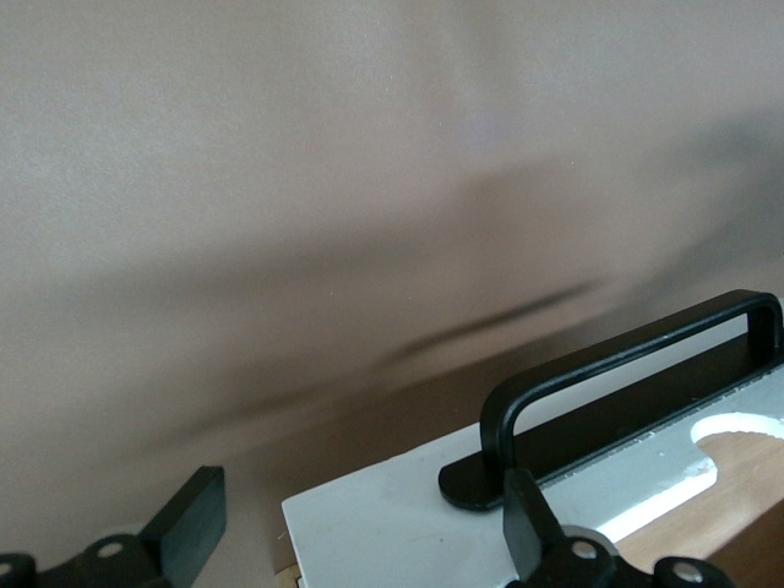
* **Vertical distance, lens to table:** 11.1 inches.
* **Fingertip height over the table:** 5.6 inches.
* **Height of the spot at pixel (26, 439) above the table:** 0.0 inches.
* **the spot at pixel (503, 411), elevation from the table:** 5.7 inches.
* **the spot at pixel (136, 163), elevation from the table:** 0.0 inches.
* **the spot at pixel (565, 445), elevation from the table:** 5.8 inches.
